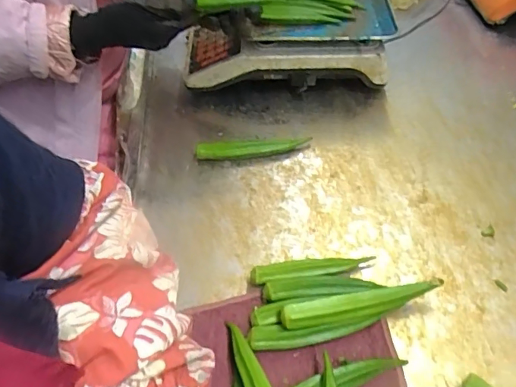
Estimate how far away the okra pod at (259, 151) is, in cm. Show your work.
Edges: (194, 152), (306, 146)
True size ≈ 15.9 cm
Apparent size = √((306 − 194)² + (152 − 146)²) = 112 px
Focal length ≈ 440 px
Depth = focal length × true size / apparent size = 440 × 15.9 / 112 = 62.5 cm
